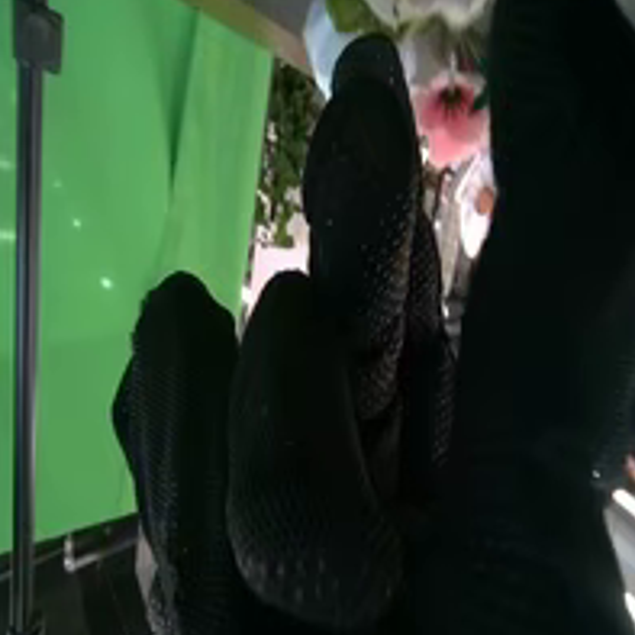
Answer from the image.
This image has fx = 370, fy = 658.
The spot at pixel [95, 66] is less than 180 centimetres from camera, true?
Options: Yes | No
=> Yes
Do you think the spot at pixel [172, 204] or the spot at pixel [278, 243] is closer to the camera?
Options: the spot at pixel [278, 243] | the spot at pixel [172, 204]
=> the spot at pixel [172, 204]
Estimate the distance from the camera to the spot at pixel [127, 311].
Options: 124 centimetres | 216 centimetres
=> 124 centimetres
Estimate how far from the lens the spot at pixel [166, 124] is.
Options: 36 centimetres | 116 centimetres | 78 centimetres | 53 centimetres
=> 116 centimetres
